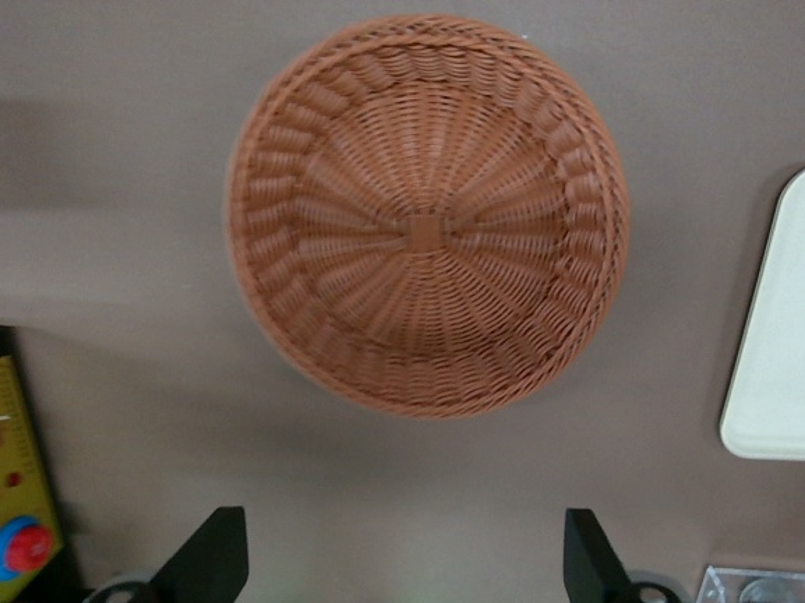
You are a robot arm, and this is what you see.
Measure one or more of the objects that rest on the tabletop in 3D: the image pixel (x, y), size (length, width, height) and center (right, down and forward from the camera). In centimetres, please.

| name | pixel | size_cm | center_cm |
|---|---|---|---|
| brown wicker basket | [430, 218] | [28.3, 28.0, 6.0] | [1.9, -5.0, 42.3] |

